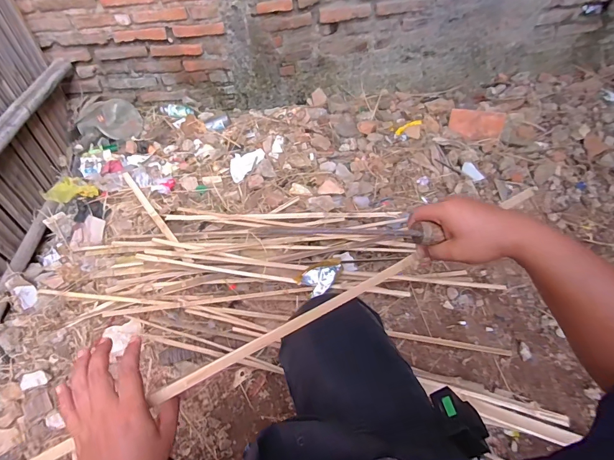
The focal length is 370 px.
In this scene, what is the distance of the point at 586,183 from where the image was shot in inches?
54.53

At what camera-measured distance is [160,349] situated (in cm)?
98.1

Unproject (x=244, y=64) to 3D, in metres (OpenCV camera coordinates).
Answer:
(-0.264, -0.686, 1.526)

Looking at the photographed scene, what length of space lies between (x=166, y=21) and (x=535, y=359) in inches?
64.73

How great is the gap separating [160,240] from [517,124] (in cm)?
138.3

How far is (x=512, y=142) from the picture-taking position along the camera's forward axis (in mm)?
1449

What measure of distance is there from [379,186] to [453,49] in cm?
79.6

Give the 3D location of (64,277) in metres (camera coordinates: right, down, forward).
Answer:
(-0.753, 0.147, 1.113)

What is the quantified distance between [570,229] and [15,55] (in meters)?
1.95

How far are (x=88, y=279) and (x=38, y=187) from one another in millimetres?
437

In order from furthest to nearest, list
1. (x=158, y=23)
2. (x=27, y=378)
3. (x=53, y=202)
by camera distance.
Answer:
(x=158, y=23), (x=53, y=202), (x=27, y=378)

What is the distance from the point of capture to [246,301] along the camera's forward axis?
3.480ft

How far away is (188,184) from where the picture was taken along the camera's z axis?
132.2cm

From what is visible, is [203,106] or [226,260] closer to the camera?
[226,260]

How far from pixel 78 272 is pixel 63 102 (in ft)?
2.54

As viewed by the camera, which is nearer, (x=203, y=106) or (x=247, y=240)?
(x=247, y=240)

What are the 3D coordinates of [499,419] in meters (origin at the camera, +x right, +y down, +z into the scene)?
(0.442, 0.437, 0.874)

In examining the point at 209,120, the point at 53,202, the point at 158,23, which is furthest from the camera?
the point at 209,120

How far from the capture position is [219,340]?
0.99 meters

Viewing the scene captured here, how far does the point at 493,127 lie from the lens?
1.48 m

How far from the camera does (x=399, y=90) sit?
1721 mm

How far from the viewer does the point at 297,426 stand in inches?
17.74

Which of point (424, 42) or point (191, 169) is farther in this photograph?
point (424, 42)
